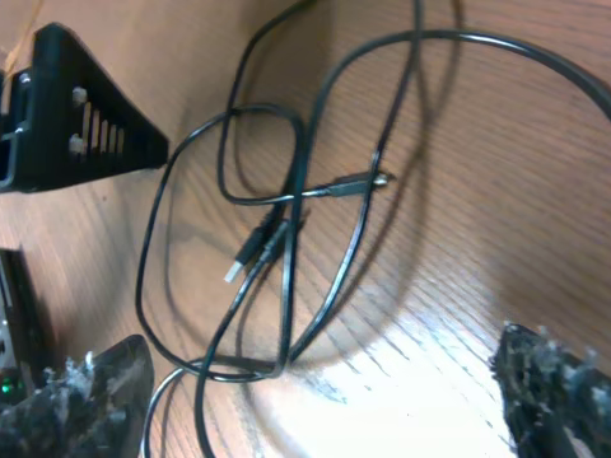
**Question:** What's the z-distance of the spot at pixel (92, 45) from the camera? Answer in centimeters.
**Answer:** ~47.1cm

**Question:** I want to know how far the spot at pixel (339, 113) is from the camera. Answer in centimeters.
**Answer:** ~21.8cm

**Question:** I'd like the distance from the camera to the spot at pixel (243, 45). Answer in centimeters.
**Answer:** ~28.6cm

**Question:** Tell me the distance between the camera and the spot at pixel (592, 115). Answer in centimeters.
**Answer:** ~14.5cm

